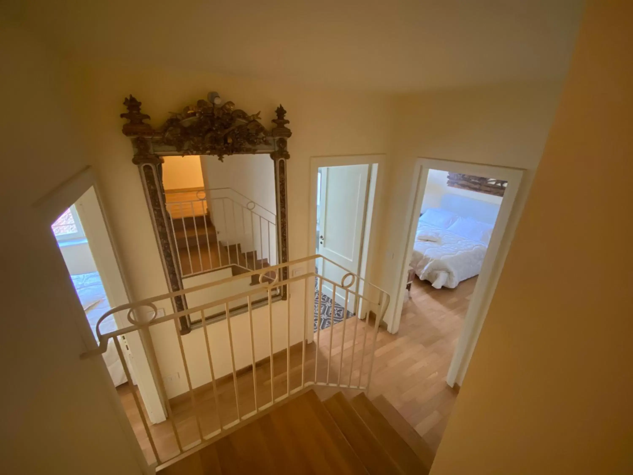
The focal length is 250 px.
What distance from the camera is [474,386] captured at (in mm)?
692

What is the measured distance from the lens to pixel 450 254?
4.08 meters

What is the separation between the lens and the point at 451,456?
2.59 feet

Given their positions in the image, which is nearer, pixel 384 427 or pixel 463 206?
pixel 384 427

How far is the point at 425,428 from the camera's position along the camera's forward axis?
7.07 feet

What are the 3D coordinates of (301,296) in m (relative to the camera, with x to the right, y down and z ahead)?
(-0.15, 0.61, 2.61)

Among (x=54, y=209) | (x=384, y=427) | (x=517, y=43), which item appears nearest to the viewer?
(x=54, y=209)

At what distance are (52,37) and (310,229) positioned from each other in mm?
1880

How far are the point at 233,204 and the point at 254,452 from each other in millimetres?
1802

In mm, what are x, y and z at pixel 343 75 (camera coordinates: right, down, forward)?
(181, -1080, 1686)

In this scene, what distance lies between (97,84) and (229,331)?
61.4 inches

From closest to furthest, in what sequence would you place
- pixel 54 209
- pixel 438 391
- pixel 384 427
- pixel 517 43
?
pixel 54 209
pixel 517 43
pixel 384 427
pixel 438 391

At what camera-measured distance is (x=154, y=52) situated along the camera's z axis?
1295mm

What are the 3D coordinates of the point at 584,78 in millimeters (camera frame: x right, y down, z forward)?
(461, -274, 434)

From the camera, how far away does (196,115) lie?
1.62 m

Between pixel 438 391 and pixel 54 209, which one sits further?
pixel 438 391

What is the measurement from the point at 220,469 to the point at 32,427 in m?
1.06

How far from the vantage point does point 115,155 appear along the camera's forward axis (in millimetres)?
1560

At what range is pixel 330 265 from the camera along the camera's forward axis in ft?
11.6

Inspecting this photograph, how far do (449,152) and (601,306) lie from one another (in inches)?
79.5

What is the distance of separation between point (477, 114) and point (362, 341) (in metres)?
2.51

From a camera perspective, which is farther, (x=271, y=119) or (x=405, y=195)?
(x=405, y=195)

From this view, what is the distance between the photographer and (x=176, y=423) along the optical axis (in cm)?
217
